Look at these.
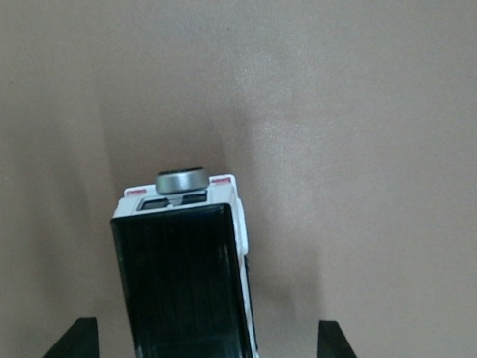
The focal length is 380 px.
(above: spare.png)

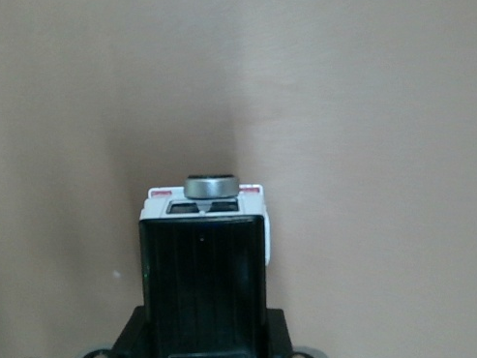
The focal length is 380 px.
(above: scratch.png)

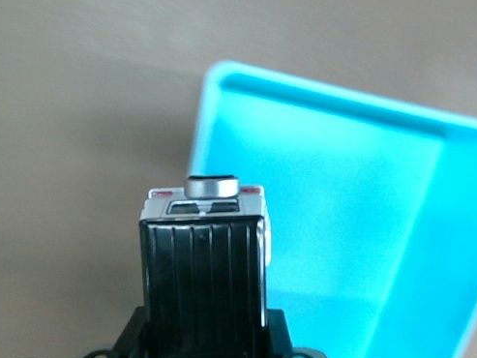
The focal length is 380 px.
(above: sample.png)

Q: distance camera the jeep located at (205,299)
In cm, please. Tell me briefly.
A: Estimated at 13.2 cm.
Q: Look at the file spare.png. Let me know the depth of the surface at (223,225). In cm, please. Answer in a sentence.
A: It's about 12.3 cm away.
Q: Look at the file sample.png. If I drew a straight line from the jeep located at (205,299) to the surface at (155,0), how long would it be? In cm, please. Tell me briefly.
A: Best guess: 26.1 cm.
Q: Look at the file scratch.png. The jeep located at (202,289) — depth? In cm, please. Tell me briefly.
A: Estimated at 12.9 cm.
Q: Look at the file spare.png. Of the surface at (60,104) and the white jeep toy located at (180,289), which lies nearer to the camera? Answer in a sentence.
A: The white jeep toy located at (180,289) is nearer the lens.
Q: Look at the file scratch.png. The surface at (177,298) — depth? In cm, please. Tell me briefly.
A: Roughly 12.9 cm.
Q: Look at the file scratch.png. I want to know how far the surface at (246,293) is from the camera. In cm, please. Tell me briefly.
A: Depth: 13.0 cm.
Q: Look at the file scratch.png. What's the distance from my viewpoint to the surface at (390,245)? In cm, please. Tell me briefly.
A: Approximately 21.7 cm.
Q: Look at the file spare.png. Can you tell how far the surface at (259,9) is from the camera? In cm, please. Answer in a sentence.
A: It's about 17.2 cm away.
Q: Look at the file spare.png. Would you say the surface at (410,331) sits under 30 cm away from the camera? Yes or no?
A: Yes.
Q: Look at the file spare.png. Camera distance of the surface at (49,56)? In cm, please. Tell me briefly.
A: Maybe 16.9 cm.
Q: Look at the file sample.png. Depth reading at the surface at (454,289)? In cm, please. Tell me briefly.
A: Approximately 31.0 cm.
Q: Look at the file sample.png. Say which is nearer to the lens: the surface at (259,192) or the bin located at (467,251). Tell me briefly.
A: Should be the surface at (259,192).
